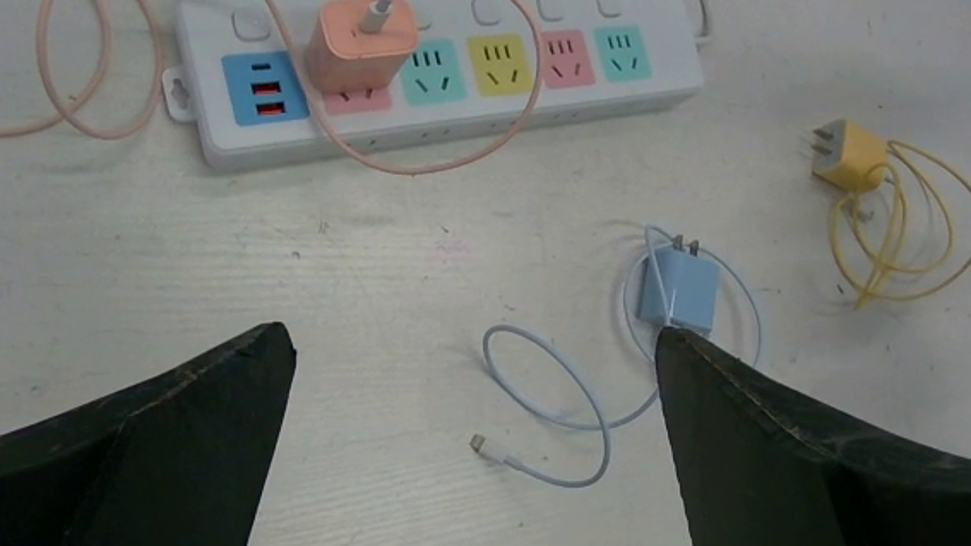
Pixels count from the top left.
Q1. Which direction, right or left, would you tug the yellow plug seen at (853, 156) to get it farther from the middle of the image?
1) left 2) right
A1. 2)

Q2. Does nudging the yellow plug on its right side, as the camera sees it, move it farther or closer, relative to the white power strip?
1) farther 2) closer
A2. 2)

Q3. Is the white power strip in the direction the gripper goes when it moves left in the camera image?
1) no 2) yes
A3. 1)

